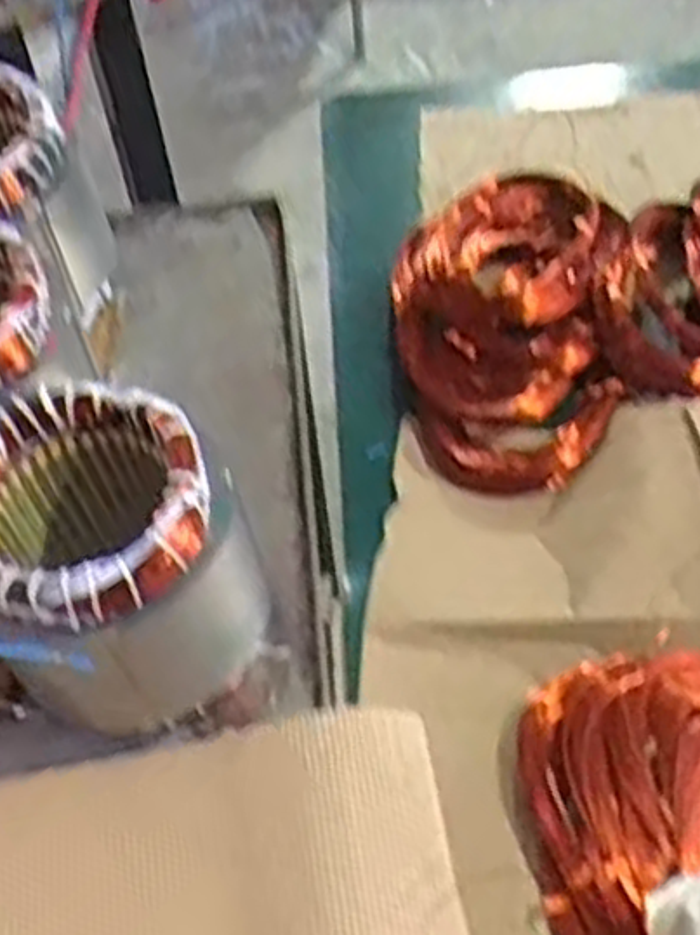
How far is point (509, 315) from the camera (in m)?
0.904
